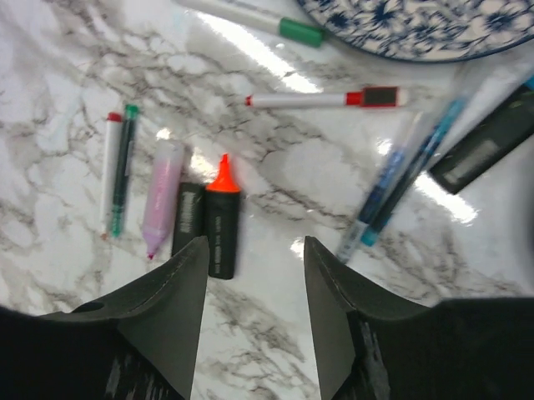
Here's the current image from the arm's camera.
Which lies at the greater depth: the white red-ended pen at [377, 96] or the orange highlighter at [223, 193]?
the orange highlighter
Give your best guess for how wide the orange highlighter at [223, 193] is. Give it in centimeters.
The orange highlighter at [223, 193]: about 2.5 cm.
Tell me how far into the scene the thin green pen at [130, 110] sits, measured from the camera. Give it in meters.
It's roughly 0.266 m from the lens.
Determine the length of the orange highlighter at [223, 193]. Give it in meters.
0.098 m end to end.
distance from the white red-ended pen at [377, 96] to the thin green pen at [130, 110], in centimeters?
I'd say 19.1 cm.
